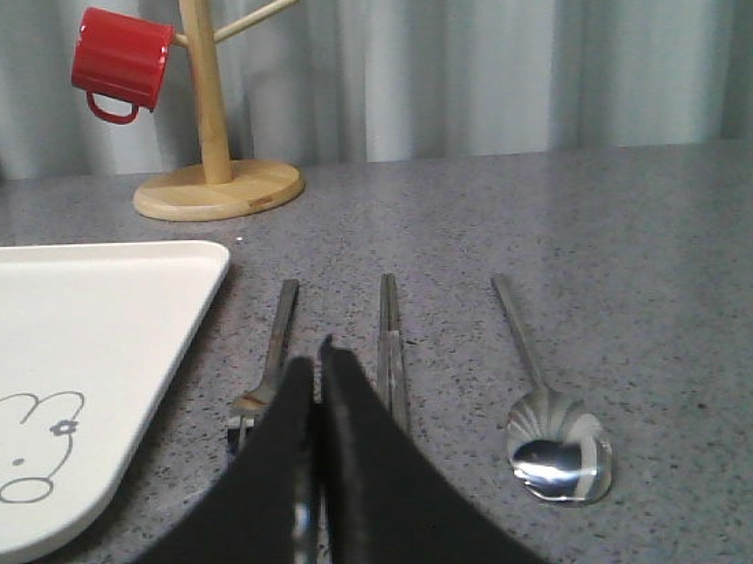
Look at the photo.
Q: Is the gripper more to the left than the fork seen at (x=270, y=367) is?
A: no
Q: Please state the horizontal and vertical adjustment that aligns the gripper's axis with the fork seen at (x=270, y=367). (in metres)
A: 0.02 m to the left / 0.11 m down
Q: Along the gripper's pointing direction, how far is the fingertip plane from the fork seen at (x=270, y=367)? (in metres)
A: around 0.18 m
